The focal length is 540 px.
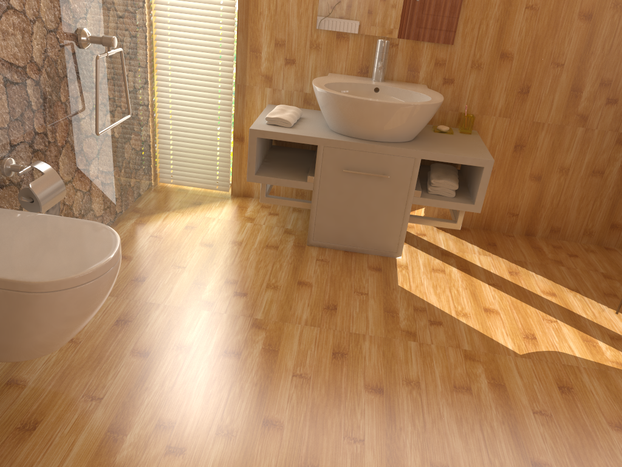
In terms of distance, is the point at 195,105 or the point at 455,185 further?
the point at 195,105

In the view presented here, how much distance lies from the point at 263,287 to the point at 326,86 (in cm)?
103

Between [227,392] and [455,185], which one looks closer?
[227,392]

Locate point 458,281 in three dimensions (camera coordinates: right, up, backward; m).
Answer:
(0.71, -0.23, -2.58)

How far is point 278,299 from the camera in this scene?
2295 millimetres

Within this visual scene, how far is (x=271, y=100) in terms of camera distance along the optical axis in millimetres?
2941

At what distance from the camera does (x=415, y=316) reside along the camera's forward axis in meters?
2.28

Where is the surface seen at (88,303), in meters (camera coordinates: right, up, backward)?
(-0.61, -0.19, -1.47)

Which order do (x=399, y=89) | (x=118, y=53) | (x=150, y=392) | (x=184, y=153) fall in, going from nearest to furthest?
(x=150, y=392)
(x=118, y=53)
(x=399, y=89)
(x=184, y=153)

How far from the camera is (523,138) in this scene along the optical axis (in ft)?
9.46

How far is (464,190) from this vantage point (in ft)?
8.90

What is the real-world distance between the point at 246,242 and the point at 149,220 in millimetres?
547

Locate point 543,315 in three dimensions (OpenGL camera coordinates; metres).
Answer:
(1.03, -0.37, -2.39)

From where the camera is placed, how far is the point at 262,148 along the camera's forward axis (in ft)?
8.92

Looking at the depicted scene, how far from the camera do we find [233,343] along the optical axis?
201 centimetres

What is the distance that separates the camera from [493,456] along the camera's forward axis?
1.66 meters

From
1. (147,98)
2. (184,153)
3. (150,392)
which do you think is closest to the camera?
(150,392)

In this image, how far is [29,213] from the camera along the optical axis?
1.68 metres

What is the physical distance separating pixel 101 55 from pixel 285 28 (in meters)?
1.02

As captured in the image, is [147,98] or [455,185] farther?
[147,98]

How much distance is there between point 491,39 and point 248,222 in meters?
1.55

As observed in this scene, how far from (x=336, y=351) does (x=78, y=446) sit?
0.92m

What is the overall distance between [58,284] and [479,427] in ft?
4.44
